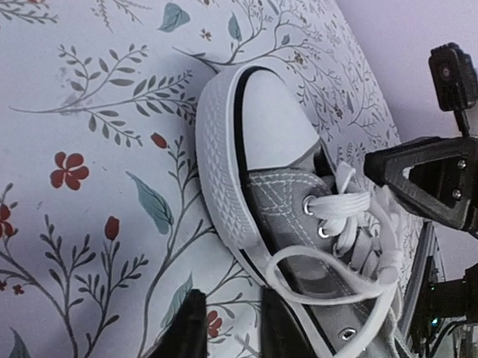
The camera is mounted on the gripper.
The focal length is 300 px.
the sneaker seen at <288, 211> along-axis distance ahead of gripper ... 4.1 cm
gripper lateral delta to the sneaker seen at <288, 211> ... right by 2.4 cm
